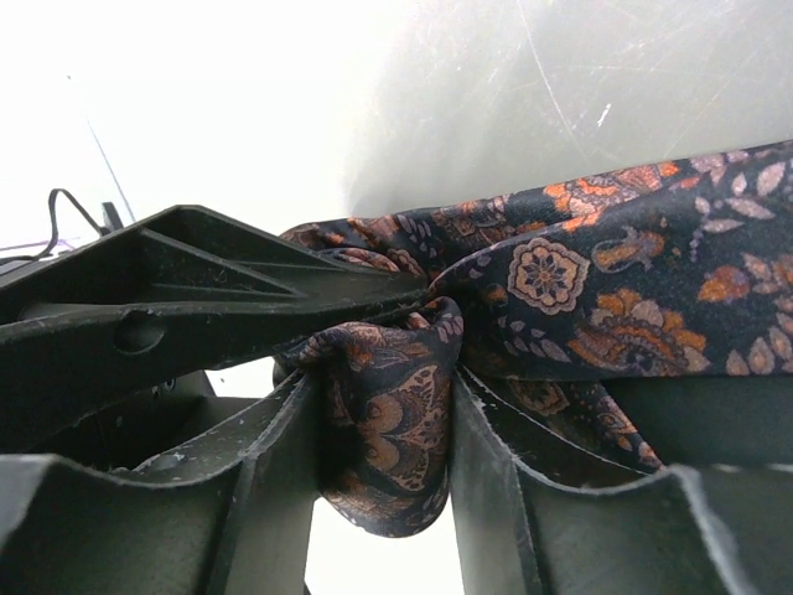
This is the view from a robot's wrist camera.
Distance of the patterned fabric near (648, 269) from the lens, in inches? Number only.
3.4
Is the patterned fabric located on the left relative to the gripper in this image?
nope
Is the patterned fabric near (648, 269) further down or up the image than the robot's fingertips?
up
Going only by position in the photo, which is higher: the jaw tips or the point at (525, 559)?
the jaw tips
